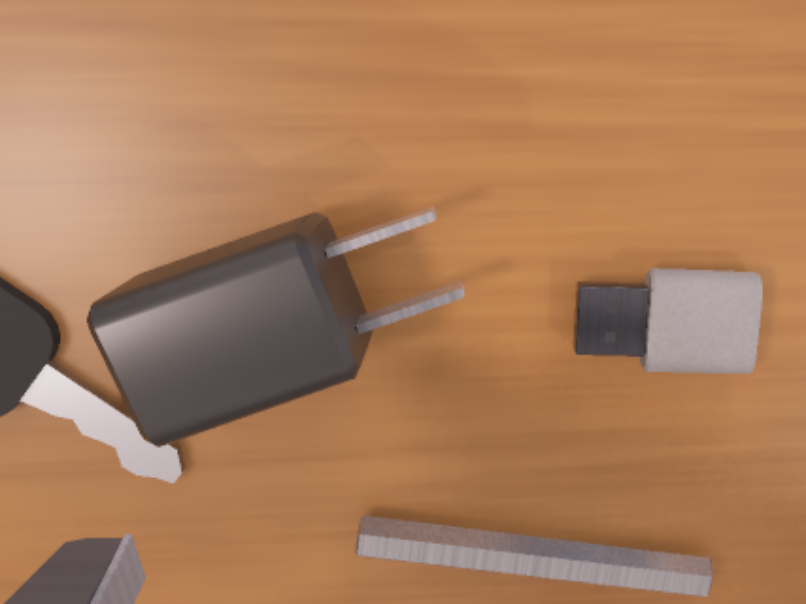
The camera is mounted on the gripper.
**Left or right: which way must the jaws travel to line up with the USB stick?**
Right.

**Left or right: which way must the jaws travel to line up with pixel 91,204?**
Left.

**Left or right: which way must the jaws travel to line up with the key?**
Left.

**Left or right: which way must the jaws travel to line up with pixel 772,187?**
Right.

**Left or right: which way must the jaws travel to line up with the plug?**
Left.

